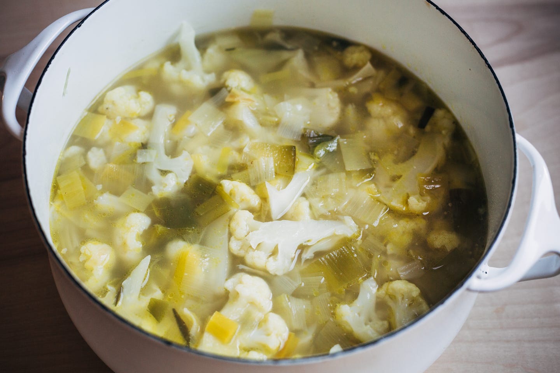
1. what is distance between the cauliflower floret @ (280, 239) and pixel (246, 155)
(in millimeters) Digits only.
56
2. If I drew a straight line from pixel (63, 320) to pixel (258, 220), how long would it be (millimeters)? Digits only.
115
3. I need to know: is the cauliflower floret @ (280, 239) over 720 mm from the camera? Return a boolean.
False
